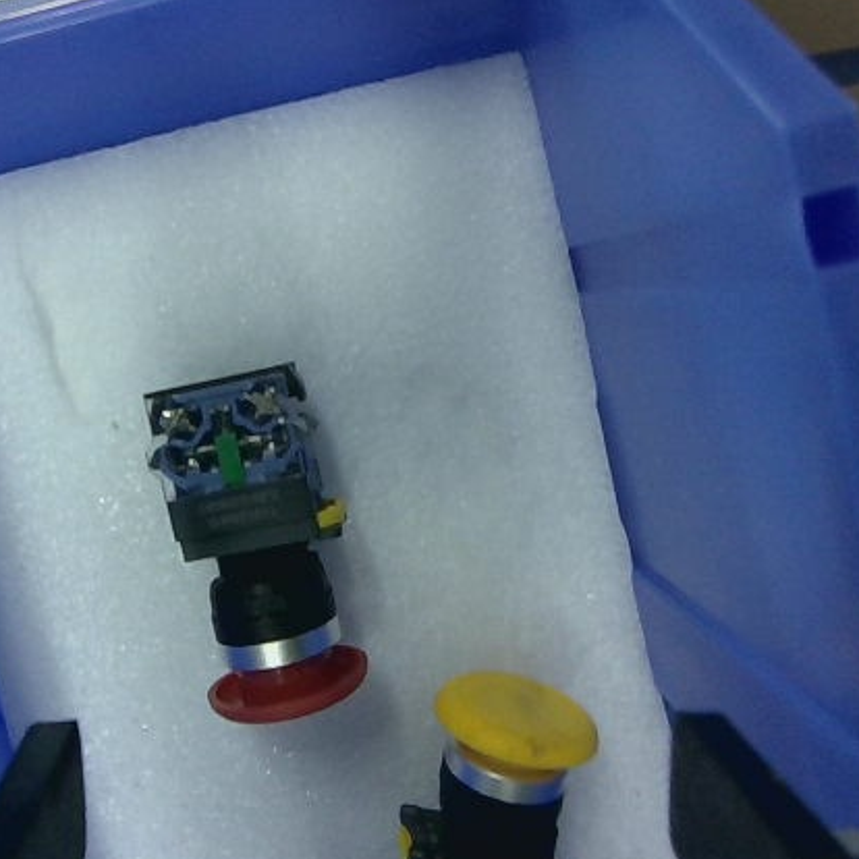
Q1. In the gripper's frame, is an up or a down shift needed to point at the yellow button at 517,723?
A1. Down.

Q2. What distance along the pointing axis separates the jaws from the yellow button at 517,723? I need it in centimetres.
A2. 6.1 cm.

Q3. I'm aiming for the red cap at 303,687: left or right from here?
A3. Left.

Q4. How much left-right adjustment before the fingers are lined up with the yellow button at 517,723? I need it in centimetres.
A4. Right: 3.9 cm.

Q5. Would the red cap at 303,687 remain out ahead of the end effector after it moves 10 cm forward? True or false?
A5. False.

